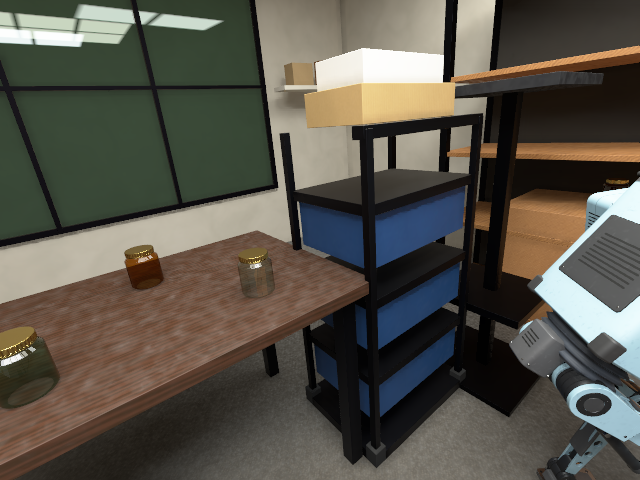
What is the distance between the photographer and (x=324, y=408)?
1.606 m

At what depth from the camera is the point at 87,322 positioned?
997mm

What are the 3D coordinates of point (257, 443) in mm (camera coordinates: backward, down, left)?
(-1513, 947, 291)

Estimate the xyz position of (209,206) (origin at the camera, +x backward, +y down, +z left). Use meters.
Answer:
(-3.361, -0.347, 1.143)

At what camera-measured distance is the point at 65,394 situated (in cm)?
71.8

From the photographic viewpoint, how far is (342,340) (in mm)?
1174

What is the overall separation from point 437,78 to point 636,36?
5.096 ft

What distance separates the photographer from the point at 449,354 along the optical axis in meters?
1.671

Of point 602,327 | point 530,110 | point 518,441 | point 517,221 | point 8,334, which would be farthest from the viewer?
point 530,110

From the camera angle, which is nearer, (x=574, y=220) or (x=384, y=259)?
(x=384, y=259)

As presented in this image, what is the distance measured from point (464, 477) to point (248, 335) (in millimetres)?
1123

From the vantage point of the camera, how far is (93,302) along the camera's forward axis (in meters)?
1.118

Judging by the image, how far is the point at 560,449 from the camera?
54.07 inches

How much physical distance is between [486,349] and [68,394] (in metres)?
1.830

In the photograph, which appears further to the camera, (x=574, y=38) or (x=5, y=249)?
(x=5, y=249)

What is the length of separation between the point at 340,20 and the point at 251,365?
12.778 ft

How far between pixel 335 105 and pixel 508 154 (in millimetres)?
846

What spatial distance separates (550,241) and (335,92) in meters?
1.624

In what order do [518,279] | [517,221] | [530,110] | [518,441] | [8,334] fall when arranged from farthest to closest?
[530,110] → [517,221] → [518,279] → [518,441] → [8,334]

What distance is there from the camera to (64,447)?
0.629 m

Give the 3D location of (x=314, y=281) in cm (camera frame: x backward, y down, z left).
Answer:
(-113.2, 14.5, 1.9)

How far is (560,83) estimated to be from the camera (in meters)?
1.064

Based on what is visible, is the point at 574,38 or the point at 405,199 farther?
the point at 574,38
